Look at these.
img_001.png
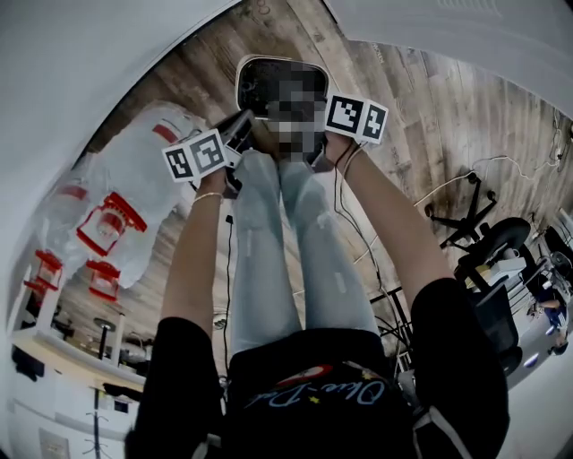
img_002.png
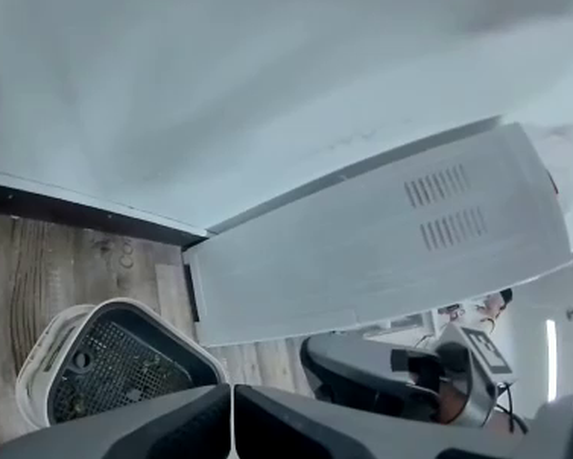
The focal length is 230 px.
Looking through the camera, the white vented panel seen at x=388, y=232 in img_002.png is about 41.1 cm away.
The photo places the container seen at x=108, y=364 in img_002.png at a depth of 19.4 cm.
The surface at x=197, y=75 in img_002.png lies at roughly 20.0 cm from the camera.
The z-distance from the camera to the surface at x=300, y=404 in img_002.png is 7.3 cm.
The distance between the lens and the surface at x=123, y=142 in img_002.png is 23.0 cm.
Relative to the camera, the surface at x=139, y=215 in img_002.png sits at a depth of 36.9 cm.
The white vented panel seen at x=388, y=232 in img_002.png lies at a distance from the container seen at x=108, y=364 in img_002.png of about 47.6 cm.
